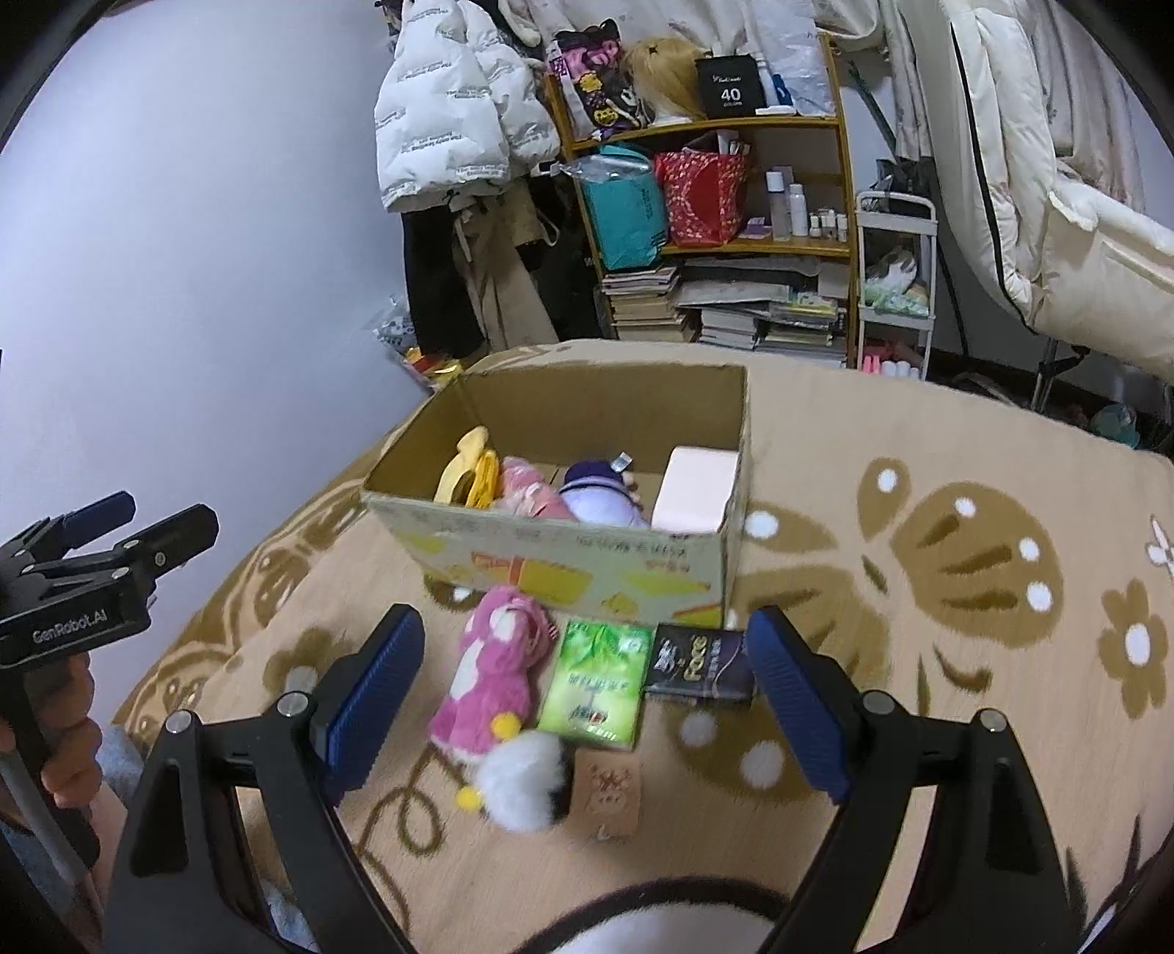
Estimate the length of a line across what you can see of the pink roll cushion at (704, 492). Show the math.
Physical size ≈ 4.6 cm
Opposite edges: (661, 484), (730, 497)
Size in pixels = √((730 − 661)² + (497 − 484)²) = 70 px
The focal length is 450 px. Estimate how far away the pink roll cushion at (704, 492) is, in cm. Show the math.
Depth = focal length × physical size ÷ size in pixels = 450 × 4.6 ÷ 70 = 29.6 cm
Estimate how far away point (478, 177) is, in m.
0.781
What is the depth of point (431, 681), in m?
0.293
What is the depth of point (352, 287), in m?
1.120
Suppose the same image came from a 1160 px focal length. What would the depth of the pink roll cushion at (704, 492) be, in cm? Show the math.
Depth = focal length × physical size ÷ size in pixels = 1160 × 4.6 ÷ 70 = 76.2 cm
